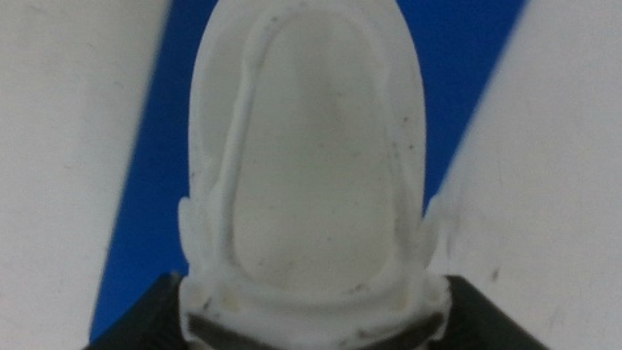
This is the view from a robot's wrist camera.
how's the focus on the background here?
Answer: soft and blurry
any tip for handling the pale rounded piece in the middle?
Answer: grip gently by its sides
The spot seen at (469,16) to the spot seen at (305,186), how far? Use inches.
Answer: Roughly 3.4 inches
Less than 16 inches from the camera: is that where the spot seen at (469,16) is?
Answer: Yes
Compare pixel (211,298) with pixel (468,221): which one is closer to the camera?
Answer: Pixel (211,298)
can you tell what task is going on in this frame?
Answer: not clear from this view
